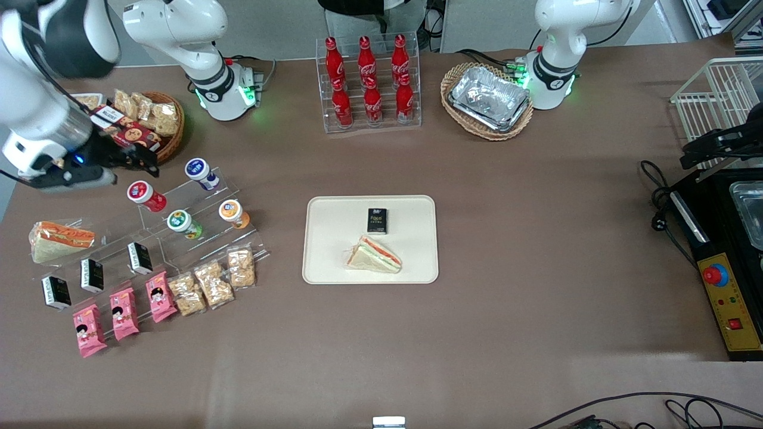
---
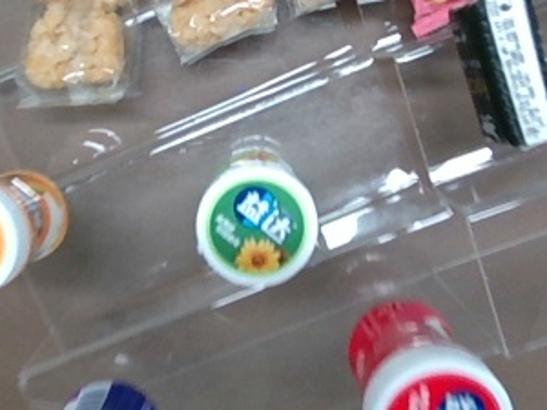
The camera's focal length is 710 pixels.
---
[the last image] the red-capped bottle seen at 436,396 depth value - 0.263 metres
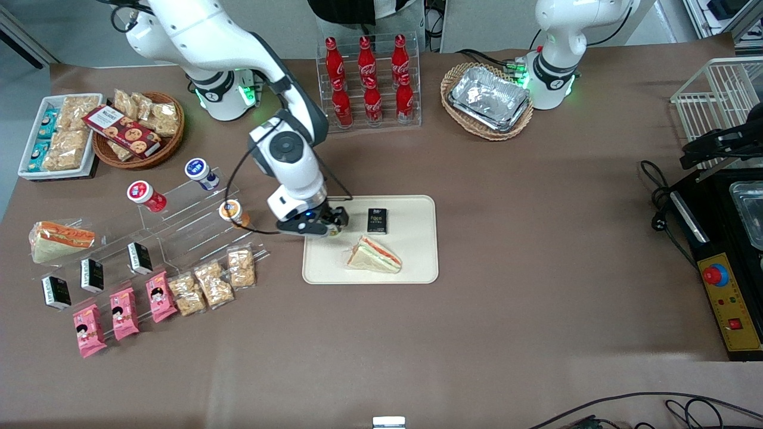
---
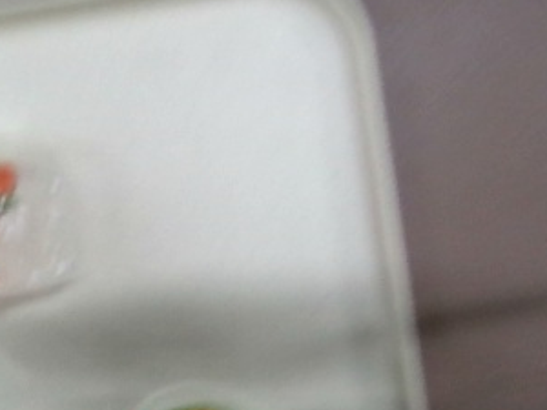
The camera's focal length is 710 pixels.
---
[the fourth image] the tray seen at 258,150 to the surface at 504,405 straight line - 0.122 metres
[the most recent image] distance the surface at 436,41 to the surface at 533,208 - 0.066 metres
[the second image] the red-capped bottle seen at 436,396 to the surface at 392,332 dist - 0.048 metres
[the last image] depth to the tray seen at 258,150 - 0.240 metres
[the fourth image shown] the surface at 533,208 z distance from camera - 0.242 metres
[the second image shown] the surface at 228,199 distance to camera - 0.312 metres
